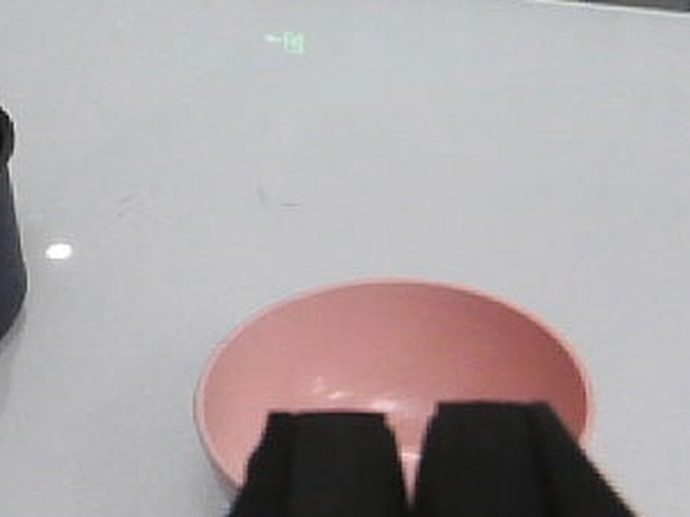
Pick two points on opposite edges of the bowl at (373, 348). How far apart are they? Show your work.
True size ≈ 13.5 cm
Opposite edges: (197, 386), (583, 376)
Size in the image = sqrt((583 - 197)^2 + (386 - 376)^2) = 386 px
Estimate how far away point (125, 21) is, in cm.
86.9
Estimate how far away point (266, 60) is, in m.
0.805
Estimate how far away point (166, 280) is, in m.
0.549
